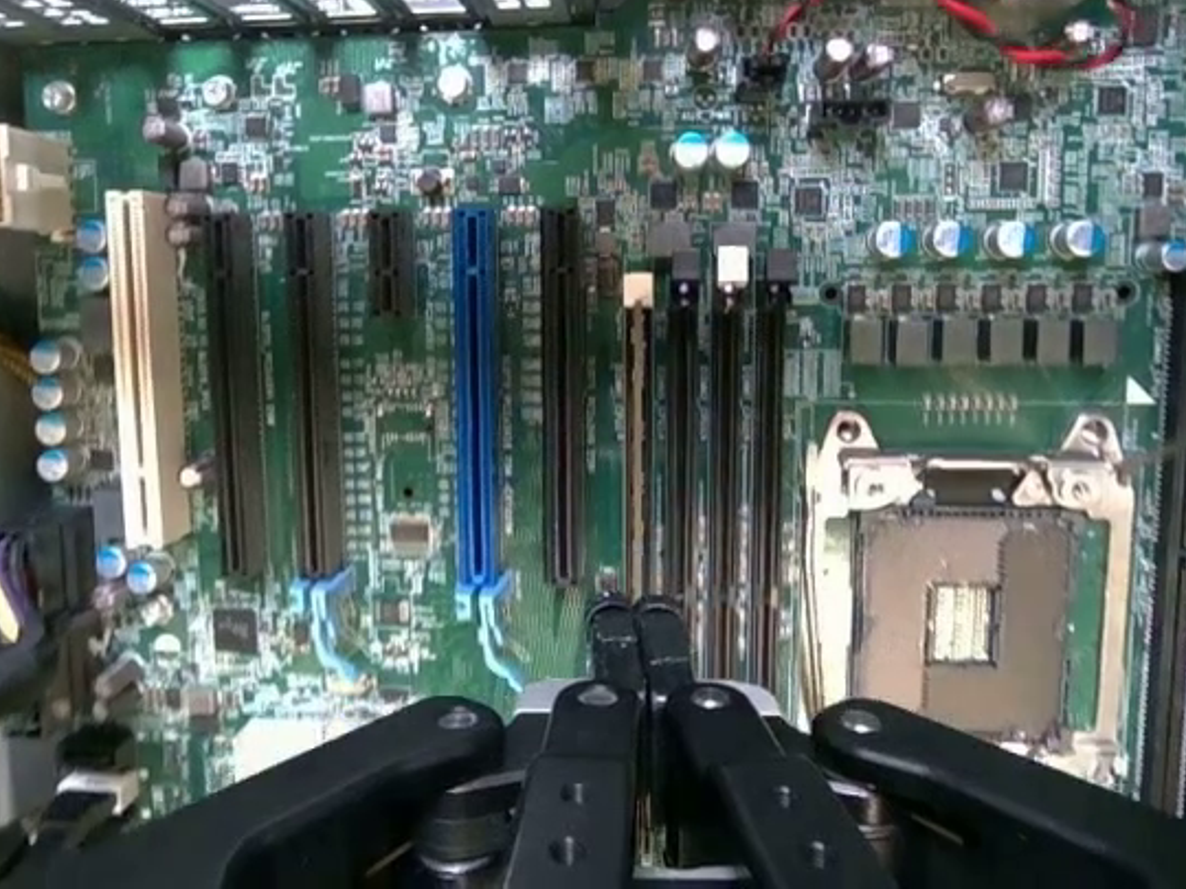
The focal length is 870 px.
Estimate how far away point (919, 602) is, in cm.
20.7
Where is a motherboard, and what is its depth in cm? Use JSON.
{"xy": [455, 339], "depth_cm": 20.7}
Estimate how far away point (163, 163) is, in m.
0.212
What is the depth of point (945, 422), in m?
0.204
